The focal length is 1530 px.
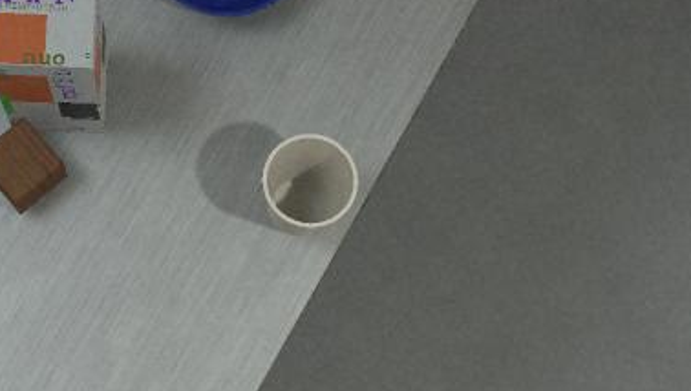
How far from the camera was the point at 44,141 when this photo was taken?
1189 millimetres

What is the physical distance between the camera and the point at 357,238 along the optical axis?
2079 mm

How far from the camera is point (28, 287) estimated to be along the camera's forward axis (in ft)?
3.981

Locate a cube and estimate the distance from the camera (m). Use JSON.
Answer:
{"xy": [22, 165], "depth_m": 1.182}

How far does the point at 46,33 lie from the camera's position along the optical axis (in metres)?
1.056

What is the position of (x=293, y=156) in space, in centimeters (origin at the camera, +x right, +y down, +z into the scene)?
(-4.1, -3.1, 119.3)

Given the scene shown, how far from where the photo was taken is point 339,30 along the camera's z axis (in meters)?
1.285

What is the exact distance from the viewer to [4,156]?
3.878 ft

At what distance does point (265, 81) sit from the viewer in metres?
1.269

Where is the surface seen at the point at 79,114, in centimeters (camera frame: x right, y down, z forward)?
(-20.7, -6.3, 118.2)

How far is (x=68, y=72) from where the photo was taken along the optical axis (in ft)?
3.497
